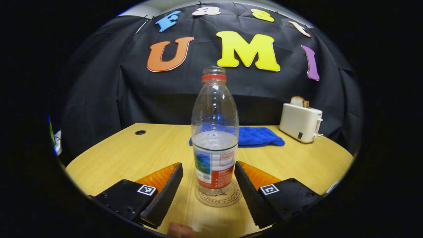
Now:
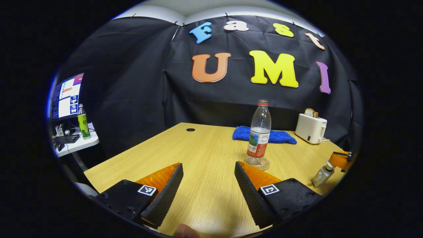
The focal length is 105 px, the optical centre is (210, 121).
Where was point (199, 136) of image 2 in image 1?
[146, 140]
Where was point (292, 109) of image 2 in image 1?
[273, 97]
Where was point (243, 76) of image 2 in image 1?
[206, 60]
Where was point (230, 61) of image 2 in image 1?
[192, 45]
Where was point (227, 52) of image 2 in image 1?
[190, 36]
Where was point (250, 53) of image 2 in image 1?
[218, 34]
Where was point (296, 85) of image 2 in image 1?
[277, 68]
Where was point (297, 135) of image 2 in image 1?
[283, 132]
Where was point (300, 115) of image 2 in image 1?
[284, 105]
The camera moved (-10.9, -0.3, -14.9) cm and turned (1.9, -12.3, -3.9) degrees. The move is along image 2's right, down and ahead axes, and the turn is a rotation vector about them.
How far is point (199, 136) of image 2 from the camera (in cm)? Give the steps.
In image 1: (146, 140)
Lens distortion: too large to triangulate
Estimated depth ≈ 51.4 cm
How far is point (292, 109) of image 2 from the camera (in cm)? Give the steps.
In image 1: (273, 97)
Lens distortion: too large to triangulate
Estimated depth ≈ 52.2 cm
